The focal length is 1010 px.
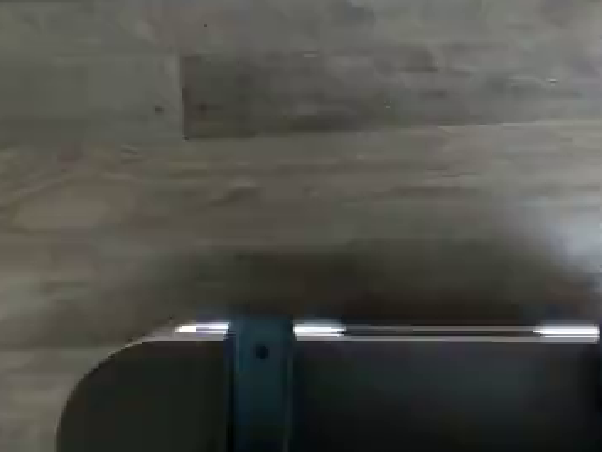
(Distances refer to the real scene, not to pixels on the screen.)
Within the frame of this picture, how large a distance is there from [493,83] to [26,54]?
1.496 feet

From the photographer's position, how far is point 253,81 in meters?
0.990

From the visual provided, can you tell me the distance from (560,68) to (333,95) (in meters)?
0.222

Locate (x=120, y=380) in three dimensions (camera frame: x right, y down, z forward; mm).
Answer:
(-115, 98, 668)

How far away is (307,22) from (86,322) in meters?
0.362

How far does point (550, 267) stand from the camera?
967 mm

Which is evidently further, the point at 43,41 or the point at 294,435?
the point at 43,41

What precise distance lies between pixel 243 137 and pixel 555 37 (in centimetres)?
31.8

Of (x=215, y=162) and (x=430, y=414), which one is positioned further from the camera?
(x=215, y=162)

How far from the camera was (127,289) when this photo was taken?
100.7 centimetres

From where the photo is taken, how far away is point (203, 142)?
39.23 inches

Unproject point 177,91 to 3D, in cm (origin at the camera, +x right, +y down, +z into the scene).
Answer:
(-12.0, -13.1, 99.8)

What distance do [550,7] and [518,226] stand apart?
0.214 meters

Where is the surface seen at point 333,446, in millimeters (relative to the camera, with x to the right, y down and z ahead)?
(21, 140, 655)

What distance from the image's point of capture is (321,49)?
983 mm

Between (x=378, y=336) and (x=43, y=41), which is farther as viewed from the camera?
(x=43, y=41)

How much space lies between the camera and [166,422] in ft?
2.177

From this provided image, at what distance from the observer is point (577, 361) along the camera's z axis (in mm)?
640

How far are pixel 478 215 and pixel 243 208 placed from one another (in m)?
0.228

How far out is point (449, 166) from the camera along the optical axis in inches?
38.28

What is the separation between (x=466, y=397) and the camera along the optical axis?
64.7cm
